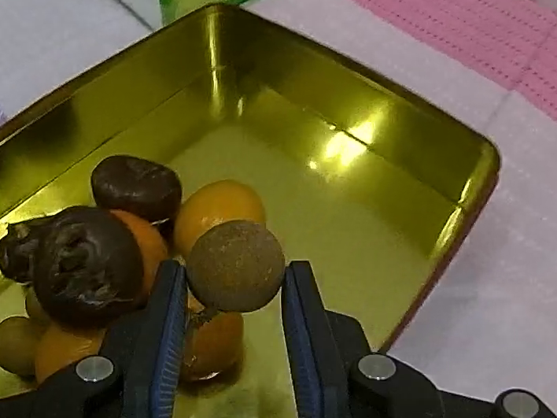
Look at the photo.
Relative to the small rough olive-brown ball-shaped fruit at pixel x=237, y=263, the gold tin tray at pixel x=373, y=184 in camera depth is farther.
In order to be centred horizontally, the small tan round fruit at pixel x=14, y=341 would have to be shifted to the right.
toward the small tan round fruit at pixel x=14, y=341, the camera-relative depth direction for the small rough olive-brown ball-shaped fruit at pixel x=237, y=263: farther
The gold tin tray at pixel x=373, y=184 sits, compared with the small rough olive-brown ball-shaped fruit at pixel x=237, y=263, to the right in the photo.
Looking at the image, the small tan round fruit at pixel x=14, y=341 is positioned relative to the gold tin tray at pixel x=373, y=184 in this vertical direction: down.
